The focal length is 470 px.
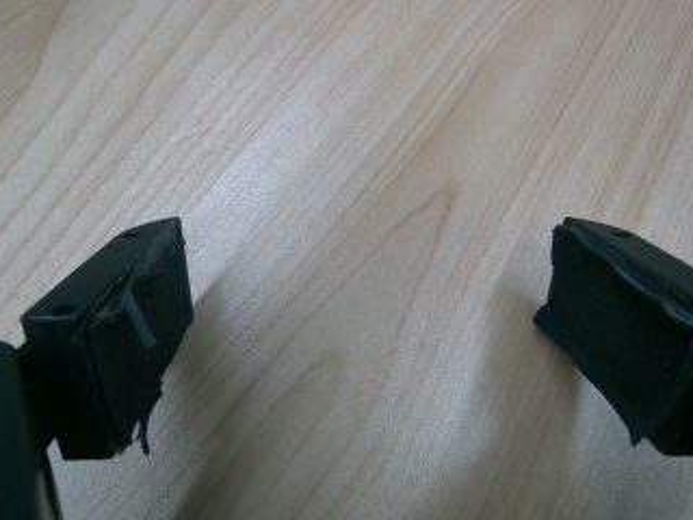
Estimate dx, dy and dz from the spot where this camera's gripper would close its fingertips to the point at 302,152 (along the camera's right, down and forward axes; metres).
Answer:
(-0.019, -0.034, 0.006)

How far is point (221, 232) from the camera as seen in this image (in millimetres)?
108

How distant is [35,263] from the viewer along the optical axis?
10.4 cm

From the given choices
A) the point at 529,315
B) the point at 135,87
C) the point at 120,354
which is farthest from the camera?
the point at 135,87

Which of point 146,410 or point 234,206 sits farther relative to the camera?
point 234,206

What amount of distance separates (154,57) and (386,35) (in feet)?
0.218

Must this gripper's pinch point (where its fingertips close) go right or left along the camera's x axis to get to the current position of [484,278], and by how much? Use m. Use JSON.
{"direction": "right", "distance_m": 0.023}

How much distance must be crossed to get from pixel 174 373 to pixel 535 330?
0.077m

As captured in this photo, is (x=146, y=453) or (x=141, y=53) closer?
(x=146, y=453)

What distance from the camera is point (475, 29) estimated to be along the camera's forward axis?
138 mm

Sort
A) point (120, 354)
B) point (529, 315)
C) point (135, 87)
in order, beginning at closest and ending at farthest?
point (120, 354), point (529, 315), point (135, 87)

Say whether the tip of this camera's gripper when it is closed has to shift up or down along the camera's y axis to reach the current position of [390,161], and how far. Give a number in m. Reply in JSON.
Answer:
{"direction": "up", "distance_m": 0.031}

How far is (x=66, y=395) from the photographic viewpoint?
0.064 m

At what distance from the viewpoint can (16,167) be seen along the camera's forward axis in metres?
0.114

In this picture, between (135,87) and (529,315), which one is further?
(135,87)

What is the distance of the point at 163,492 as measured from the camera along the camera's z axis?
3.38 inches

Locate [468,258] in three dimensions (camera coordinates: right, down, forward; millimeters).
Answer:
(28, 0, 108)

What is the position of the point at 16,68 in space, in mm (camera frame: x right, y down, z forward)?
(-92, -54, 127)

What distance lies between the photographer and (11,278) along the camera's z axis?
102mm

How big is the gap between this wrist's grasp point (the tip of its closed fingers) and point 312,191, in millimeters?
28

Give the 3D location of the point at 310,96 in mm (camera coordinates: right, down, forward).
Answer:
(-10, -44, 126)

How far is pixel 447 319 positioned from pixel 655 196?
0.063 m

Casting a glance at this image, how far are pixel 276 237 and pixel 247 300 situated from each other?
0.016 metres

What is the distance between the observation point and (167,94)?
0.125 metres

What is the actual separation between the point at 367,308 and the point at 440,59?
0.077 metres

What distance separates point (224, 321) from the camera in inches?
3.93
